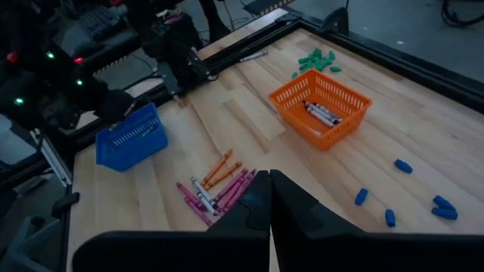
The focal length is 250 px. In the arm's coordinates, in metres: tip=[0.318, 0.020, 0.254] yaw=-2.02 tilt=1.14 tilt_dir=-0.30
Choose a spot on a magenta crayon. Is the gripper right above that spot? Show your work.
Magenta crayon: at (190, 203)
Going straight down, the gripper lands: below the picture
Error right in the picture ≈ -0.191 m
Error up in the picture ≈ 0.150 m
Picture right, in the arm's axes = (cos(yaw), sin(yaw)) = (cos(-2.02), sin(-2.02)) = (-0.434, -0.901)
Picture up, in the arm's axes = (-sin(yaw), cos(yaw)) = (0.901, -0.434)
Move = error right * picture right + error up * picture up = -0.191 * (-0.434, -0.901) + 0.150 * (0.901, -0.434) = (0.218, 0.107) m
Goal = tip + move = (0.318, 0.020) + (0.218, 0.107) = (0.536, 0.127) m
Distance to move = sqrt(0.218^2 + 0.107^2) = 0.243 m
Lined up (within 0.02 m)? 0.243 >= 0.02, so no
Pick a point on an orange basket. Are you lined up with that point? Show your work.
Orange basket: at (313, 87)
Going straight down, the gripper lands: below the picture
Error right in the picture ≈ 0.063 m
Error up in the picture ≈ 0.359 m
Picture right, in the arm's axes = (cos(yaw), sin(yaw)) = (cos(-2.02), sin(-2.02)) = (-0.434, -0.901)
Picture up, in the arm's axes = (-sin(yaw), cos(yaw)) = (0.901, -0.434)
Move = error right * picture right + error up * picture up = 0.063 * (-0.434, -0.901) + 0.359 * (0.901, -0.434) = (0.296, -0.213) m
Goal = tip + move = (0.318, 0.020) + (0.296, -0.213) = (0.614, -0.193) m
Distance to move = sqrt(0.296^2 + (-0.213)^2) = 0.365 m
Lined up (within 0.02 m)? 0.365 >= 0.02, so no
